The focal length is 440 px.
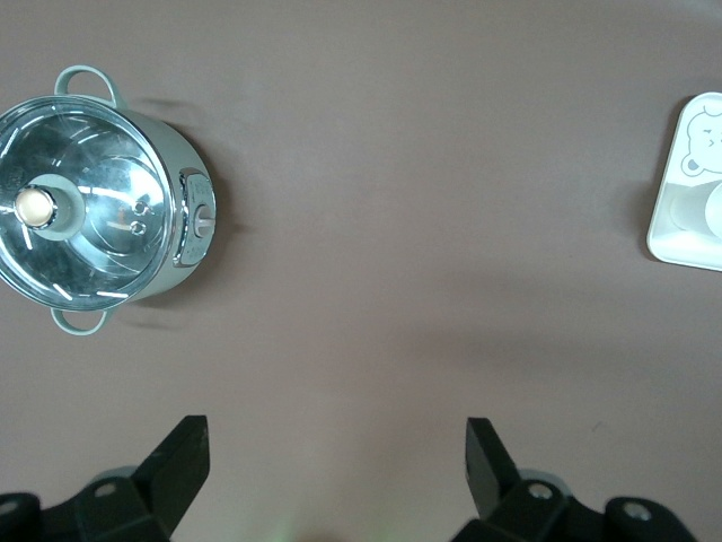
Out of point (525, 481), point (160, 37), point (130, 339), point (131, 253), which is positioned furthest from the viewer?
point (130, 339)

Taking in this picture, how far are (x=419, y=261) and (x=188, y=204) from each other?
30.8 centimetres

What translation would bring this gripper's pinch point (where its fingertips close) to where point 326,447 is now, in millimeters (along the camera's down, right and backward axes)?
(201, -48, -504)

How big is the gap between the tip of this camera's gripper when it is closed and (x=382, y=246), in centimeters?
46.5

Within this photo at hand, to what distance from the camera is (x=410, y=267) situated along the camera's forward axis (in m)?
0.62

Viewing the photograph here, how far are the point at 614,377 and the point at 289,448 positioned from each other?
0.49m

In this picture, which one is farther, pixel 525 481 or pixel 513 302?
pixel 513 302

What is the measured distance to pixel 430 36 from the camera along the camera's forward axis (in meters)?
0.57

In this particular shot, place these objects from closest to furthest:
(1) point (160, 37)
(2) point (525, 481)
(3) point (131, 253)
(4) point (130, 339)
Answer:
(2) point (525, 481), (3) point (131, 253), (1) point (160, 37), (4) point (130, 339)

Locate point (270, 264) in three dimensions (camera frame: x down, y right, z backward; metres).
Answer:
(-0.016, -0.135, -0.628)

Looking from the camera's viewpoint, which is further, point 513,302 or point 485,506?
point 513,302

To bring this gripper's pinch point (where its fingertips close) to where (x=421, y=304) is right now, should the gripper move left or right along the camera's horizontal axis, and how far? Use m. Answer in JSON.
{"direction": "right", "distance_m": 0.091}

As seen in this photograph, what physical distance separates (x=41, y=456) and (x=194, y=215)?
511 mm

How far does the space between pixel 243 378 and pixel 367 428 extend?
0.661ft

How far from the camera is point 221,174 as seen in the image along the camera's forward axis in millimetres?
612

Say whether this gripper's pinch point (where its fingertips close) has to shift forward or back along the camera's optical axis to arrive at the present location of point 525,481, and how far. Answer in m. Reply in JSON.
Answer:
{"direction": "back", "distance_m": 0.043}

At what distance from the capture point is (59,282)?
51.8cm

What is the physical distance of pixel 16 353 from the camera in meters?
0.67

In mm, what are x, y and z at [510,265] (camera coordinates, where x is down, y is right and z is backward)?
(-14, 204, -612)

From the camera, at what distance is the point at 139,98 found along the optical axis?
0.60m

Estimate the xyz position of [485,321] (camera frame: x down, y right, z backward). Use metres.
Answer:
(0.065, 0.173, -0.626)

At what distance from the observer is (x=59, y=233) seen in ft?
1.52

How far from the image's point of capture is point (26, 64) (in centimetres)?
60.1

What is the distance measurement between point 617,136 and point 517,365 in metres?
0.34

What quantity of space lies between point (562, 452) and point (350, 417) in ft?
1.06

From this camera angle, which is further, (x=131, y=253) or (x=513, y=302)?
(x=513, y=302)

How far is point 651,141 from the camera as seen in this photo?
22.70 inches
